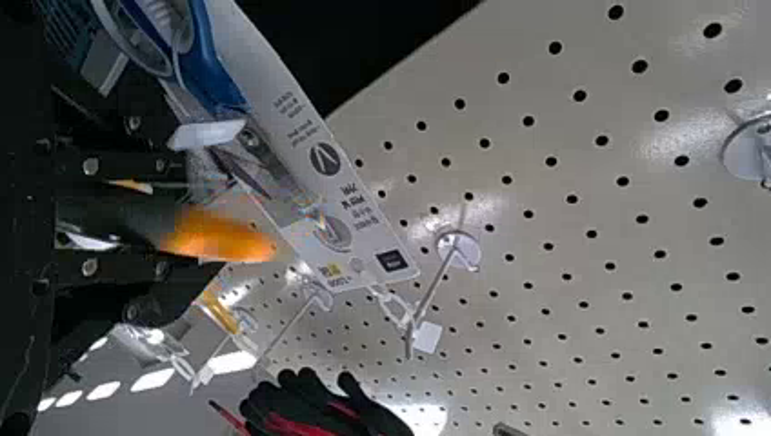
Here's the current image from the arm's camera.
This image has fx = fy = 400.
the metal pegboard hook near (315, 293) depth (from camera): 0.397 meters.
